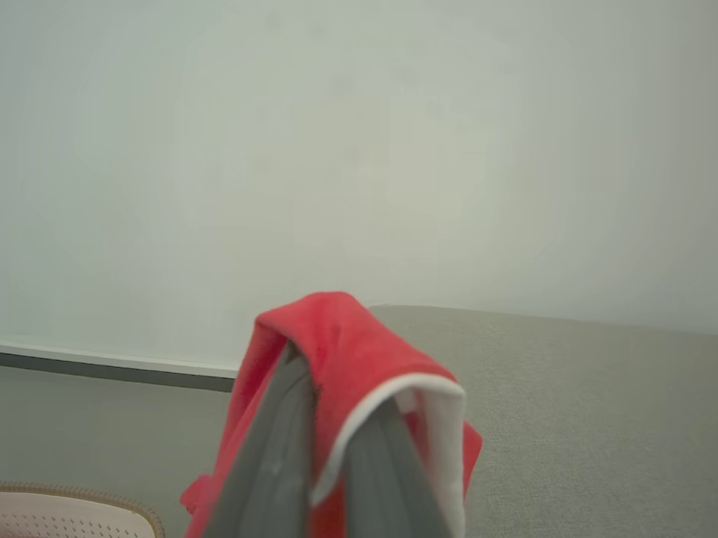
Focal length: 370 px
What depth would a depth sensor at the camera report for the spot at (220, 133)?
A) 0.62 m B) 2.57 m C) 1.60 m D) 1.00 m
A
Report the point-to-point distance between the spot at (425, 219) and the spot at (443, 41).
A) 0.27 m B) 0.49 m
A
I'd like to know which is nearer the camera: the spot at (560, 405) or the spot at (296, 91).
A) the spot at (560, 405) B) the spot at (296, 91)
A
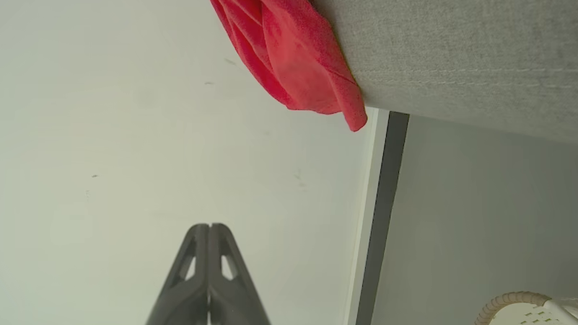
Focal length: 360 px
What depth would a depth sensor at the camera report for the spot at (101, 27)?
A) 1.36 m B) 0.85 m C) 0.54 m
C
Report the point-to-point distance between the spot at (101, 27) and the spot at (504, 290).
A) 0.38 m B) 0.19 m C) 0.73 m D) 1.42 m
C
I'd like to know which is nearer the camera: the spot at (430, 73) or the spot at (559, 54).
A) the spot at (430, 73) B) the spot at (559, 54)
B
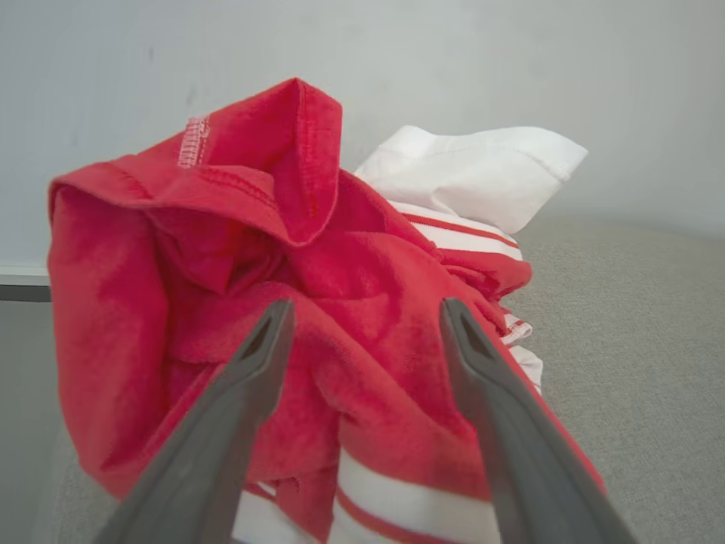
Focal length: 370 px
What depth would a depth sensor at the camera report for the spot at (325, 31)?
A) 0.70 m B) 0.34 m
B
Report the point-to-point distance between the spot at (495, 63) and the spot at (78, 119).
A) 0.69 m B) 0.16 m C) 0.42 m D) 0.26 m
C
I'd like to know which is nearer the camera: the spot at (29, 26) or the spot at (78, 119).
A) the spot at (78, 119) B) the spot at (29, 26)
B
